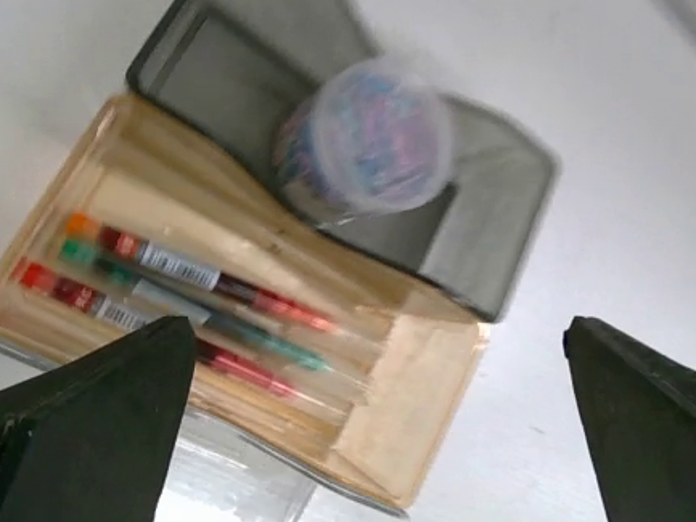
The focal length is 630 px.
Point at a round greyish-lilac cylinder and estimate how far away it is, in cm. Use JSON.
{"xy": [365, 156], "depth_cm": 25.1}
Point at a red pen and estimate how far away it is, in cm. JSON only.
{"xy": [103, 309], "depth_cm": 24.3}
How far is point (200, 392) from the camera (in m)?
0.267
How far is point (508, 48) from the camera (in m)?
0.352
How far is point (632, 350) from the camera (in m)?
0.115
